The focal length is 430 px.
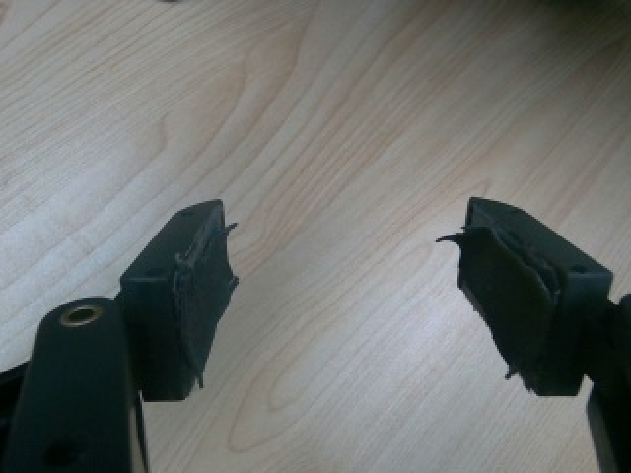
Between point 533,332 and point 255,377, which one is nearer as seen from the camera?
point 533,332

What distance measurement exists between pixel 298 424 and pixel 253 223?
8.9cm

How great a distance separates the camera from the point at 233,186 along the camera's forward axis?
0.655 feet

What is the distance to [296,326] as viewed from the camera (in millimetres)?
187

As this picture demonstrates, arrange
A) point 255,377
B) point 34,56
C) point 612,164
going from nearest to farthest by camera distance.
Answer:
point 255,377 → point 34,56 → point 612,164

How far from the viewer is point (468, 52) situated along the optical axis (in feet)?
0.794

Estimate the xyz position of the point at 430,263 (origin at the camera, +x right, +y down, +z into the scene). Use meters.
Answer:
(0.055, 0.013, 0.205)

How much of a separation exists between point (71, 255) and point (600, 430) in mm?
188

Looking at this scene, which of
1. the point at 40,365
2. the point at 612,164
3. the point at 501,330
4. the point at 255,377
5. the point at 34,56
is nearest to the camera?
the point at 40,365

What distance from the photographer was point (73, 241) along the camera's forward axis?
182mm

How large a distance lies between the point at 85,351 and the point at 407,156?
18.4cm

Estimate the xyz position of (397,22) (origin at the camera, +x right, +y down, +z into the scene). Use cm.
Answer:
(4.6, -12.0, 24.0)

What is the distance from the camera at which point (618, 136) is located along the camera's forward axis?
243 millimetres

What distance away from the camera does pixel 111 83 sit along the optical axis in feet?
0.668

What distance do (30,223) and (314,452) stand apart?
0.153 m

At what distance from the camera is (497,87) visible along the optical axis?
0.784 ft

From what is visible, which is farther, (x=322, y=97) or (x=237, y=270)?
(x=322, y=97)

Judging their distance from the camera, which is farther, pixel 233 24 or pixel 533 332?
pixel 233 24

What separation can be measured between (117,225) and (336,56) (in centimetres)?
14.0

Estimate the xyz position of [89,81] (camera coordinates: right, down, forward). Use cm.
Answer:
(-10.7, -7.4, 20.2)

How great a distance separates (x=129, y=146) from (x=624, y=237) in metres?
0.255

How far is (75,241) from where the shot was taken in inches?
7.17

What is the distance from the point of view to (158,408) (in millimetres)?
170
